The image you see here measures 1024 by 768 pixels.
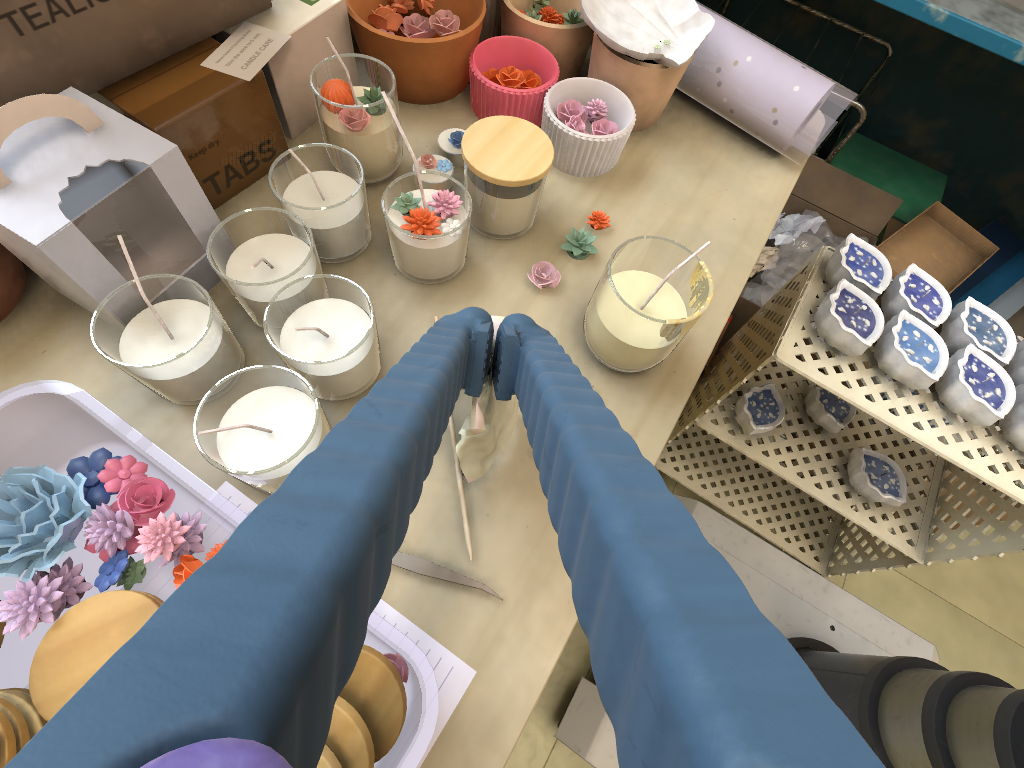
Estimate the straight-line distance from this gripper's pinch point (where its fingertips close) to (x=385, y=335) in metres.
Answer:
0.139

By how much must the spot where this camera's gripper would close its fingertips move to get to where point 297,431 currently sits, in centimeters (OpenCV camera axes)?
(-12.6, 5.0, 1.9)

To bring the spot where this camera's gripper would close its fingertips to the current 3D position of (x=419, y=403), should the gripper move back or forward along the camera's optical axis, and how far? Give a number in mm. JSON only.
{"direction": "back", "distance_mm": 147}

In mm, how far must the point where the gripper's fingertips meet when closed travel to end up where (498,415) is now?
60

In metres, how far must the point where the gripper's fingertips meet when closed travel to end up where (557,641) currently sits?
0.192

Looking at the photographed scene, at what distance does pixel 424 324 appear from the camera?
1.357 feet

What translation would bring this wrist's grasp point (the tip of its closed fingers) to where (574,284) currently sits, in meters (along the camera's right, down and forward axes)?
(0.068, -0.070, 0.147)

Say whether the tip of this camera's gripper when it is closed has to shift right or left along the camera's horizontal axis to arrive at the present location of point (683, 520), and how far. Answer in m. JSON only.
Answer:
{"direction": "right", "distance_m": 0.049}

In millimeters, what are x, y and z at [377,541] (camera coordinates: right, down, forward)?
(-27, 32, 102)

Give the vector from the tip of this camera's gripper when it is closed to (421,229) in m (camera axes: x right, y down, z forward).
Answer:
(-0.058, -0.100, 0.084)

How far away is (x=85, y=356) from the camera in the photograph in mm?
368

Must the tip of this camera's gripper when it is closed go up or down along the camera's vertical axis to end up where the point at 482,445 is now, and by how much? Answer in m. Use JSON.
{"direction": "down", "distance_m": 0.061}

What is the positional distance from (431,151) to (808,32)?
1.408 metres

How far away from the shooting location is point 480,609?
32.6 cm

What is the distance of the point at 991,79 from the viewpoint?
1221 mm

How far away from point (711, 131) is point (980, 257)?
3.487 feet

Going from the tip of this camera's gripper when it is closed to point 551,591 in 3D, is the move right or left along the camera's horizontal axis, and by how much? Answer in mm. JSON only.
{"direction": "right", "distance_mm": 38}

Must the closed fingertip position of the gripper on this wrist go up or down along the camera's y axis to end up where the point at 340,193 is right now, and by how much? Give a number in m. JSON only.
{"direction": "up", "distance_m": 0.137}

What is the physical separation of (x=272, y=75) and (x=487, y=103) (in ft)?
0.638

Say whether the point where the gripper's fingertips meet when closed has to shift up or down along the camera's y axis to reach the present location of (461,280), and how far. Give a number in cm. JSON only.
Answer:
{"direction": "up", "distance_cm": 7.1}
